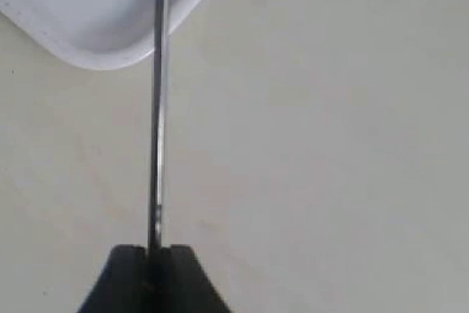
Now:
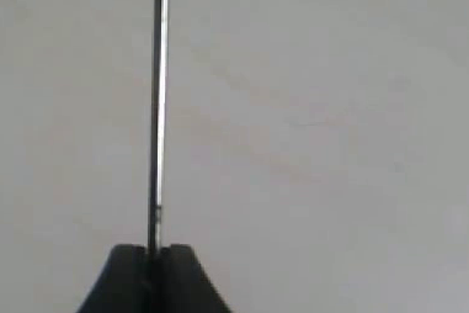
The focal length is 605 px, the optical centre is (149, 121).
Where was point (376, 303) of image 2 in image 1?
out of view
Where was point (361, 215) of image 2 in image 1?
out of view
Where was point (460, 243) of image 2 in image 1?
out of view
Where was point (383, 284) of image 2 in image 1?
out of view
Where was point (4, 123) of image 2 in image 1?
out of view
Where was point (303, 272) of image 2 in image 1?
out of view
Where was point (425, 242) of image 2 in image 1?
out of view
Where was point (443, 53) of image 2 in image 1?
out of view
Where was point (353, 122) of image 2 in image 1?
out of view
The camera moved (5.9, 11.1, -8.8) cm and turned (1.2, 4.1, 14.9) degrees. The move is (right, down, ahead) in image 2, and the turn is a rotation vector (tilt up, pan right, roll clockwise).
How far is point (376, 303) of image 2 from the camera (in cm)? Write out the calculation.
Same point in image 1: out of view, so can't triangulate
Depth ~ 32.7 cm
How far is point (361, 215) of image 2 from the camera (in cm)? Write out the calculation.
Same point in image 1: out of view, so can't triangulate
Depth ~ 33.1 cm
